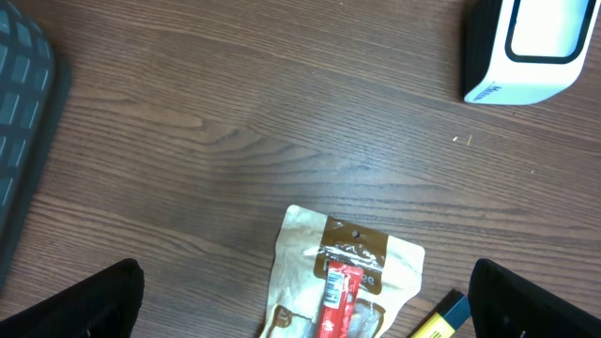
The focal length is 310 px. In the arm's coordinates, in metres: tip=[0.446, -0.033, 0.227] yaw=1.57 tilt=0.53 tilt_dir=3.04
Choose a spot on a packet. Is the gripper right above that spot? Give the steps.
Packet: at (320, 239)
Spot straight below the gripper: (288, 216)
Error right in the picture: about 0.033 m
Error up in the picture: about -0.023 m
Picture right, in the arm's axes = (cos(yaw), sin(yaw)) = (cos(1.57), sin(1.57)) = (0.001, 1.000)
Picture up, in the arm's axes = (-sin(yaw), cos(yaw)) = (-1.000, 0.001)
Move = error right * picture right + error up * picture up = 0.033 * (0.001, 1.000) + (-0.023) * (-1.000, 0.001) = (0.023, 0.033) m
Goal = tip + move = (0.446, -0.033) + (0.023, 0.033) = (0.469, 0.000) m
Length of the move = sqrt(0.023^2 + 0.033^2) = 0.040 m
Lined up (within 0.02 m)? 0.040 >= 0.02, so no
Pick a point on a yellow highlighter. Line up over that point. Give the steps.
Yellow highlighter: at (452, 314)
Spot straight below the gripper: (288, 216)
Error right in the picture: about 0.170 m
Error up in the picture: about -0.099 m
Picture right, in the arm's axes = (cos(yaw), sin(yaw)) = (cos(1.57), sin(1.57)) = (0.001, 1.000)
Picture up, in the arm's axes = (-sin(yaw), cos(yaw)) = (-1.000, 0.001)
Move = error right * picture right + error up * picture up = 0.170 * (0.001, 1.000) + (-0.099) * (-1.000, 0.001) = (0.099, 0.170) m
Goal = tip + move = (0.446, -0.033) + (0.099, 0.170) = (0.545, 0.137) m
Length of the move = sqrt(0.099^2 + 0.170^2) = 0.197 m
Lined up before the move (within 0.02 m)? 0.197 >= 0.02, so no
